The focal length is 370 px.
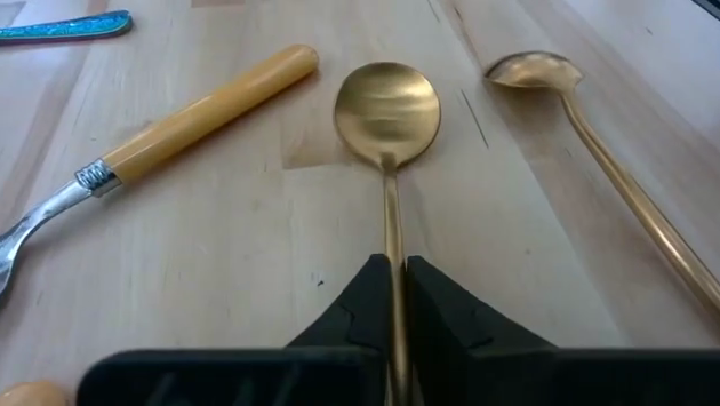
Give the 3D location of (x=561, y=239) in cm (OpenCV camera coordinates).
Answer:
(5.4, 1.0, 9.9)

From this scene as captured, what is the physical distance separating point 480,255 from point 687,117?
0.107m

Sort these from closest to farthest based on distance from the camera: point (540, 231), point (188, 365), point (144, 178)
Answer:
point (188, 365), point (540, 231), point (144, 178)

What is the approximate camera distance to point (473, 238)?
100 mm

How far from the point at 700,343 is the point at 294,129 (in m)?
0.121

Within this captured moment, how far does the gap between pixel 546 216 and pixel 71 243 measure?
13.9 cm

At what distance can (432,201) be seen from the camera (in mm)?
106

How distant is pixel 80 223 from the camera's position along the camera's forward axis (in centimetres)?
11.3

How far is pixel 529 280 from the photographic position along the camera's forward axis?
98 millimetres

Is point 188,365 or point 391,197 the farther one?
point 391,197

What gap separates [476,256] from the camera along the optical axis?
99 millimetres

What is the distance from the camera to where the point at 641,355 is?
35mm

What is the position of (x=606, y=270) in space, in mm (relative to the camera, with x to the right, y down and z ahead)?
(63, 17, 93)

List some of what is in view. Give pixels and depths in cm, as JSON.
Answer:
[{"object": "gold spoon", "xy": [389, 103], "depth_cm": 12.2}]

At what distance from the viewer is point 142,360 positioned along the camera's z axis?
3.4 centimetres

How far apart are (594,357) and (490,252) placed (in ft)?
0.215

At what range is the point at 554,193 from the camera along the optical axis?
0.353 ft

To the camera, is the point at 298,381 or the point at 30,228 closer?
the point at 298,381
